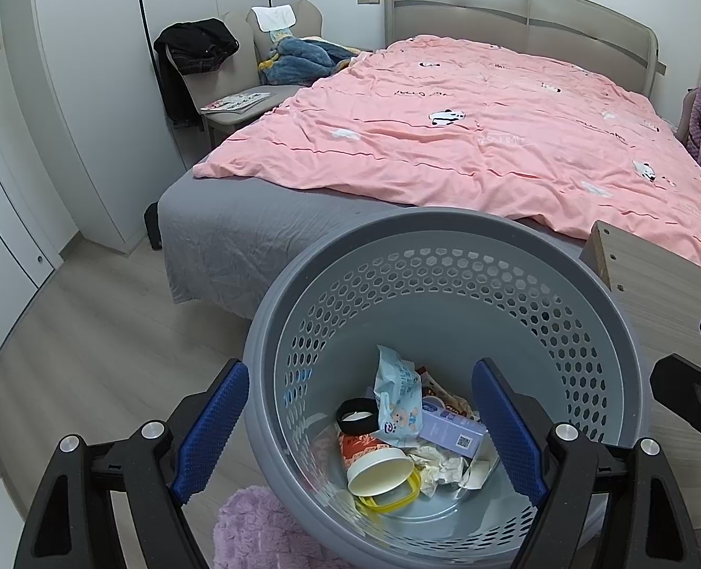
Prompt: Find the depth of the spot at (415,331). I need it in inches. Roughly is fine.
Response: 13 inches.

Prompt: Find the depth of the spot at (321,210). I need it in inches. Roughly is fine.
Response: 21 inches.

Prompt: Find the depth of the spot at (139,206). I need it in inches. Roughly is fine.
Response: 50 inches.

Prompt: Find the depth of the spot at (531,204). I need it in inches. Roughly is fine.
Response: 18 inches.

